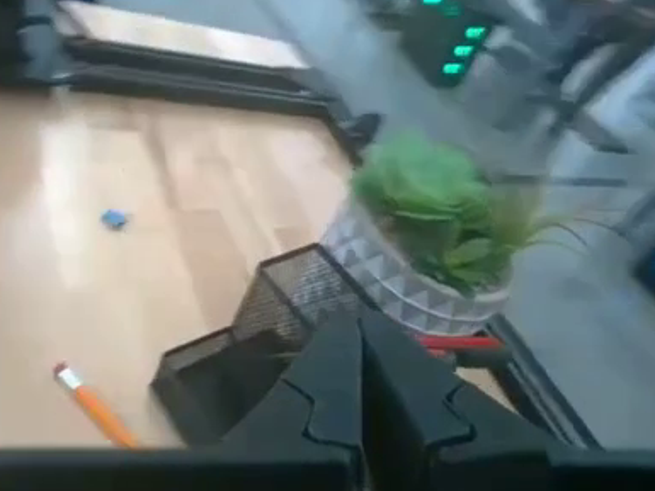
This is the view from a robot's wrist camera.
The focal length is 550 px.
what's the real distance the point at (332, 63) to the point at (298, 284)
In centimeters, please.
About 300.3cm.
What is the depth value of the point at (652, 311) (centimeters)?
About 261.9cm.
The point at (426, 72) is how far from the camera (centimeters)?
About 362.9cm.
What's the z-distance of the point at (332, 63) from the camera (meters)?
About 3.164m.
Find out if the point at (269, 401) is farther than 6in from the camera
No.
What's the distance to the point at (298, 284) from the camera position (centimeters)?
About 35.5cm.
